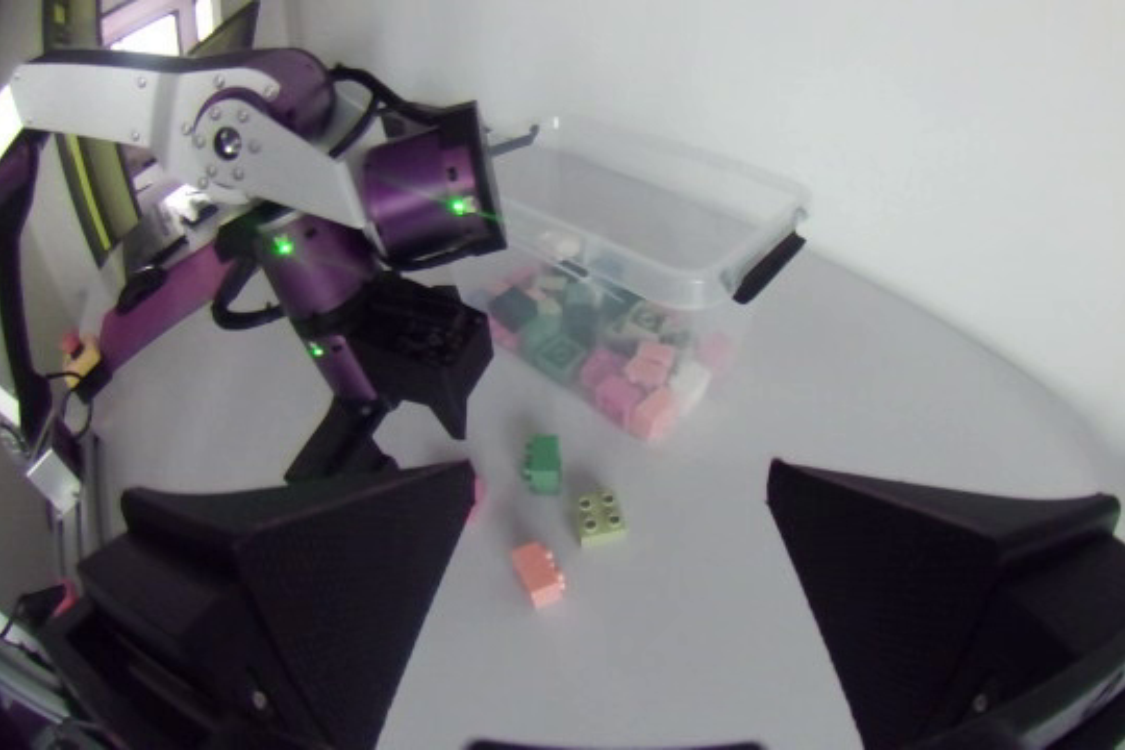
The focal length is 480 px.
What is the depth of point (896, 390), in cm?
42.4
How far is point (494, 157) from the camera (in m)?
0.410
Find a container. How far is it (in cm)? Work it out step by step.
Pixel: (653, 238)
Opposite edges: (546, 373), (679, 147)
Size in the image = sqrt((679 - 546)**2 + (373 - 147)**2) = 262 px
Physical size ~ 22.7 cm
Distance = focal length * physical size / size in the image = 480 * 22.7 / 262 = 41.6 cm
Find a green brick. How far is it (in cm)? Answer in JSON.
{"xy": [601, 521], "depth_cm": 29.6}
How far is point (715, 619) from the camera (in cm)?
26.6
